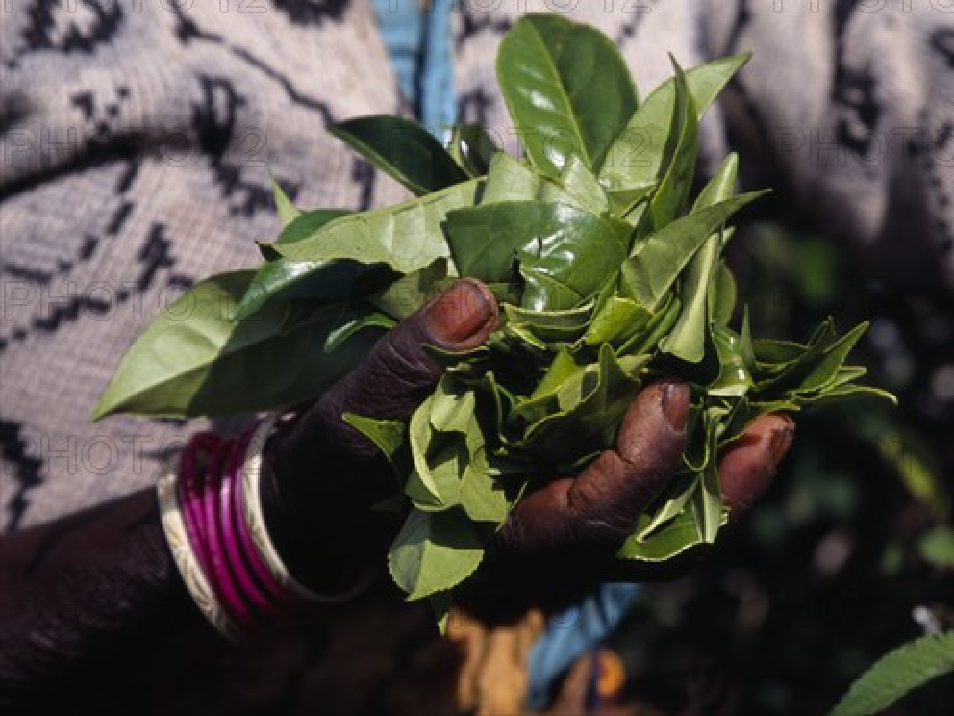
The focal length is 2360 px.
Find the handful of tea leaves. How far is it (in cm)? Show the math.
Location: (552, 281)
Edges: (97, 409), (864, 328)
Size in the image = √((864 − 97)² + (409 − 328)²) = 771 px
Real size ≈ 21.4 cm
Distance = focal length × real size / size in the image = 2360 × 21.4 / 771 = 65.5 cm
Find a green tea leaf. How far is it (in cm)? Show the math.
Location: (229, 357)
Edges: (112, 378), (368, 341)
Size in the image = √((368 − 112)² + (378 − 341)²) = 259 px
Real size ≈ 7.7 cm
Distance = focal length × real size / size in the image = 2360 × 7.7 / 259 = 70.2 cm
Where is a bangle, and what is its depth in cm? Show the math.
Location: (231, 537)
Edges: (195, 435), (264, 630)
Size in the image = √((264 − 195)² + (630 − 435)²) = 207 px
Real size ≈ 6.3 cm
Distance = focal length × real size / size in the image = 2360 × 6.3 / 207 = 71.8 cm
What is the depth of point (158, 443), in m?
0.83
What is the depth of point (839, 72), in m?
0.91
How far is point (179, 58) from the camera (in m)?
0.80
